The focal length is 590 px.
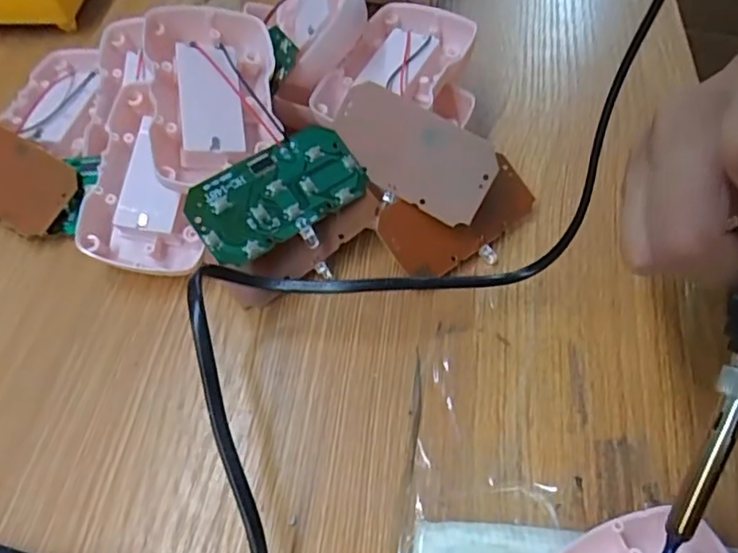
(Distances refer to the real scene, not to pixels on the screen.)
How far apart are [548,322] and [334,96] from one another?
0.148 meters

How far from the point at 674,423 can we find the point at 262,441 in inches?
6.10

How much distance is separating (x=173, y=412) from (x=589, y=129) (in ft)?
0.797

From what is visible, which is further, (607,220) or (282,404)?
(607,220)

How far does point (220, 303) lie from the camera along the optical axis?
0.258 m

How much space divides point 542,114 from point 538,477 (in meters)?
0.197

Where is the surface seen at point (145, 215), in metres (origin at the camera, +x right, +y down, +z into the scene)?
(-0.096, -0.026, 0.261)

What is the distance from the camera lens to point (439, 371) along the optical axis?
0.235m

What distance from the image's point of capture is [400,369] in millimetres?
237

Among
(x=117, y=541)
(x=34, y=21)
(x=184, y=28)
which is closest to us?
(x=117, y=541)

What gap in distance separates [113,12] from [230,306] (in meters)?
0.310

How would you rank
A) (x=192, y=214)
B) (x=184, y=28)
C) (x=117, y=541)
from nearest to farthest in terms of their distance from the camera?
(x=117, y=541) < (x=192, y=214) < (x=184, y=28)

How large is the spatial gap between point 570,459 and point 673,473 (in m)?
0.036

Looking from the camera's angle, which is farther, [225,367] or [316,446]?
[225,367]

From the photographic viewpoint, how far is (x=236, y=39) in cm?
28.1

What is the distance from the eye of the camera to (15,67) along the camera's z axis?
0.370m

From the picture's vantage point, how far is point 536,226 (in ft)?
0.903

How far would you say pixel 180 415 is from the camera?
0.755 feet

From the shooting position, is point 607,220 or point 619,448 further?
point 607,220

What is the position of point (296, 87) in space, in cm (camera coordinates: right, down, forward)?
(-3.5, -9.2, 29.1)

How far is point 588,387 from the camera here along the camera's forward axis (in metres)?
0.227

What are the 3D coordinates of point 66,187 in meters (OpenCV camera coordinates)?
(-0.140, -0.041, 0.283)

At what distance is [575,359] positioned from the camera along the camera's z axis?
23.4 cm
